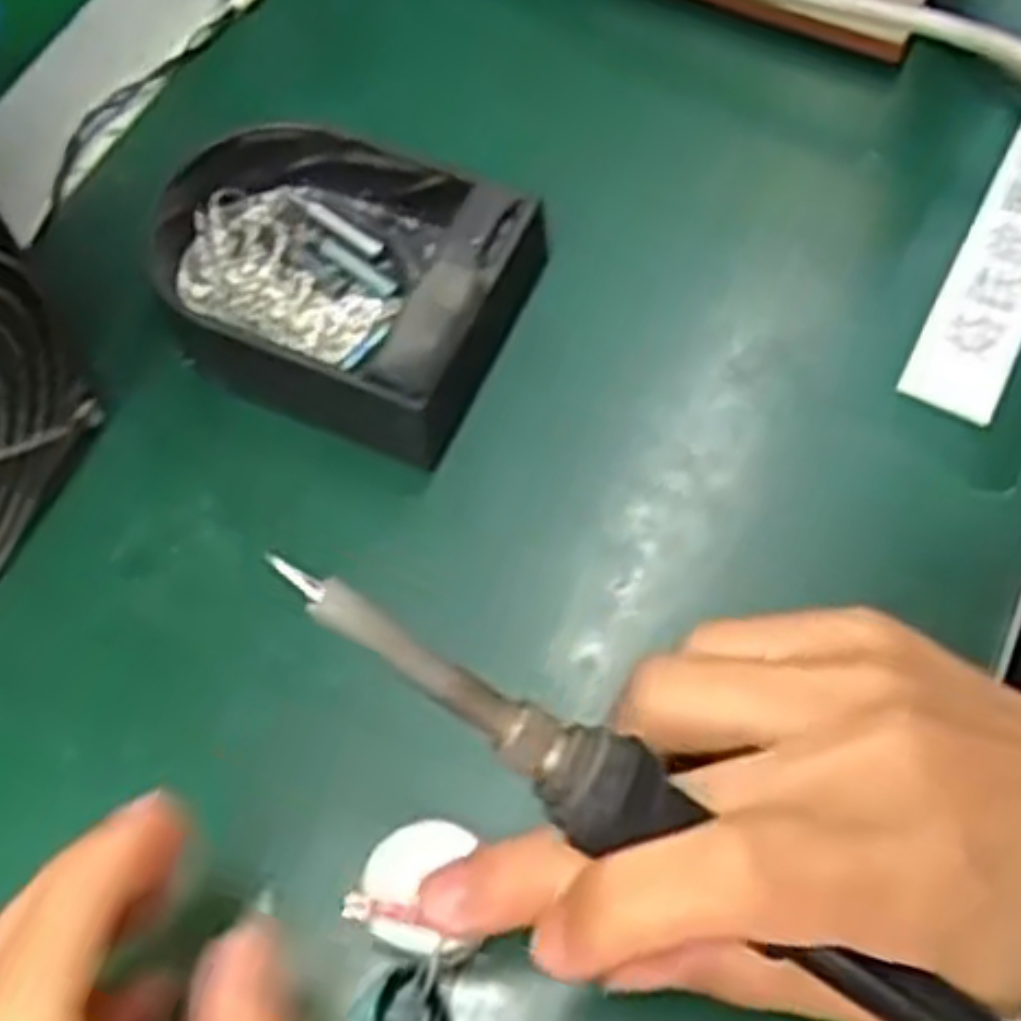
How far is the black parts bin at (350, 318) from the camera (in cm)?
39.2
